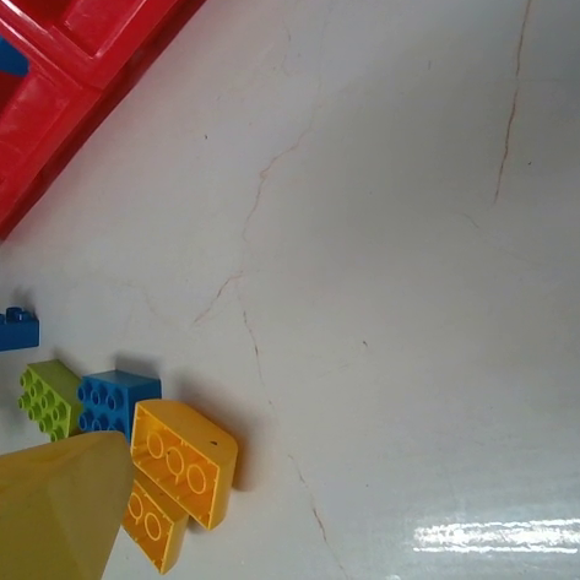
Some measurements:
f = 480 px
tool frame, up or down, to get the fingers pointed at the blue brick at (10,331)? Down.
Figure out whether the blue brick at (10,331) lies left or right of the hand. left
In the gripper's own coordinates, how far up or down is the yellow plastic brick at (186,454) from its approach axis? 8.8 centimetres down.
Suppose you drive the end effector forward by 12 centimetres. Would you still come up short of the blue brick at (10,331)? Yep.
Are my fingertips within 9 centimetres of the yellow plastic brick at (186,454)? Nope.
